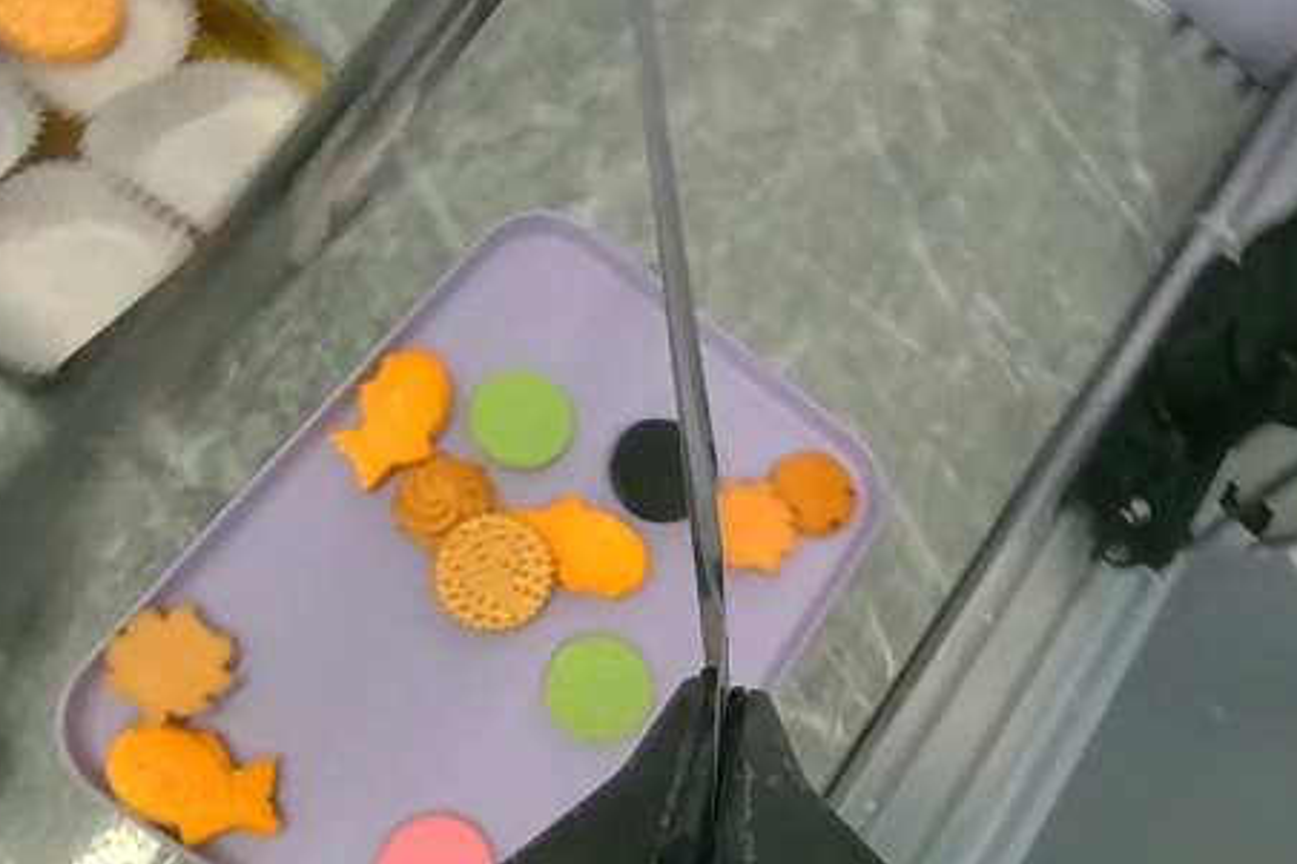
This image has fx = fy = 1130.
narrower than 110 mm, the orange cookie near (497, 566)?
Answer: yes
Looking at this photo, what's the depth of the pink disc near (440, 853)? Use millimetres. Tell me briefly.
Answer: Maybe 428 mm.
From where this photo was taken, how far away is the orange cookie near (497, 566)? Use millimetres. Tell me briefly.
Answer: It's about 450 mm away.
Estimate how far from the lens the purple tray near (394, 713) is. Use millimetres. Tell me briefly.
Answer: It's roughly 440 mm from the lens.
